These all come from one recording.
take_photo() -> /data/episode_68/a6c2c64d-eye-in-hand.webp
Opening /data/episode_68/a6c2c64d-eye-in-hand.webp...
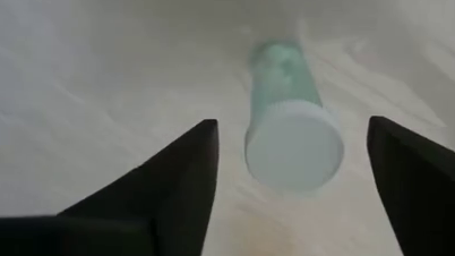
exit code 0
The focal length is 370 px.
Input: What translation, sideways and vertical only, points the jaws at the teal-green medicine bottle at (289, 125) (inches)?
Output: Left: 0.2 inches and up: 0.5 inches.
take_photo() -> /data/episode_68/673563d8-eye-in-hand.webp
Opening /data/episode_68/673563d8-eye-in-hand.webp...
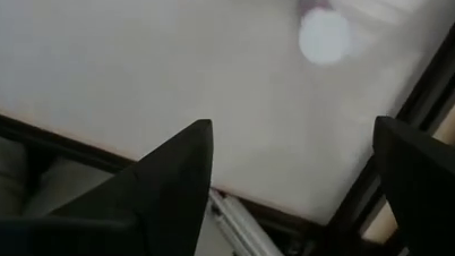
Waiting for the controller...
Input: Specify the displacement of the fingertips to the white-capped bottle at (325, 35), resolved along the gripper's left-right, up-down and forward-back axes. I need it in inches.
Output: Right: 0.7 inches, up: 0.4 inches and forward: 3.1 inches.
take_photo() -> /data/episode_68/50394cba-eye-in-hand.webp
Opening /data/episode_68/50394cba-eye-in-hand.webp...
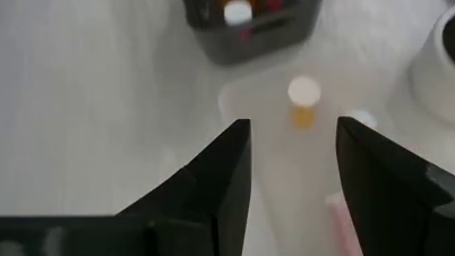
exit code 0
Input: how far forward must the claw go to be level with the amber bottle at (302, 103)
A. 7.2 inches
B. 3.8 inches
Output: A. 7.2 inches
